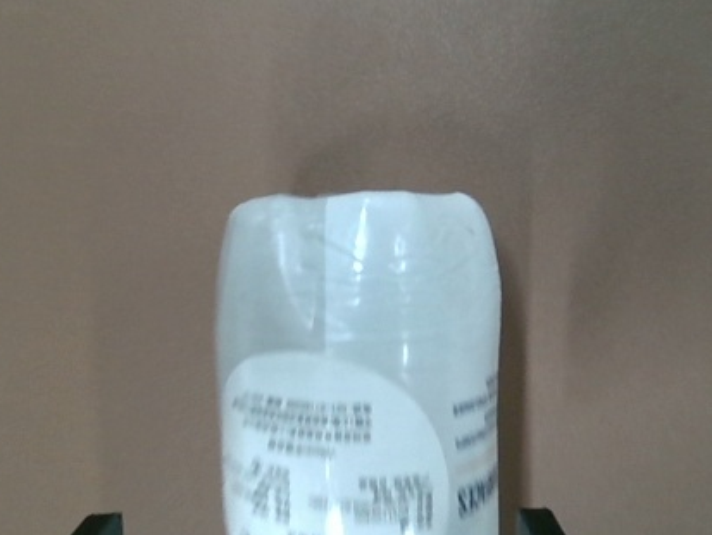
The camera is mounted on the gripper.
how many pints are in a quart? two pints
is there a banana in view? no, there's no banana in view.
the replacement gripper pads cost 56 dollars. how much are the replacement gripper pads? they cost 56 dollars.
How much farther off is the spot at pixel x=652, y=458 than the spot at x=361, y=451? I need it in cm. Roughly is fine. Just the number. 4
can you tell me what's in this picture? a whitish, plastic-wrapped cylinder with a printed round label is on a plain brown surface, with two dark gripper tips at the bottom edge.
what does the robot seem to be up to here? it looks like the gripper is lining up to grab something off the brown surface.
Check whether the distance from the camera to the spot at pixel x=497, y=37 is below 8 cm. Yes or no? No
